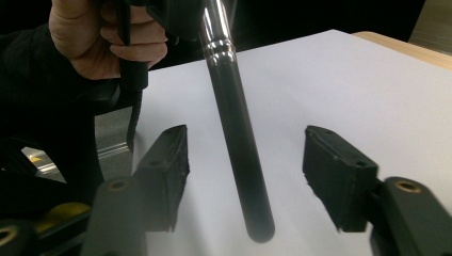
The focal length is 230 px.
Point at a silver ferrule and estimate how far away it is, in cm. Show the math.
Location: (219, 48)
Edge pixels: (199, 36), (228, 29)
Apparent span = sqrt((228 - 199)**2 + (36 - 29)**2) = 30 px
Physical span ~ 1.2 cm
Distance from the camera = focal length * physical span / apparent span = 230 * 1.2 / 30 = 9.2 cm
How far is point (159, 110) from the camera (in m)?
0.394
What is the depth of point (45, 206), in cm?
30.7
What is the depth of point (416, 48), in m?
0.486
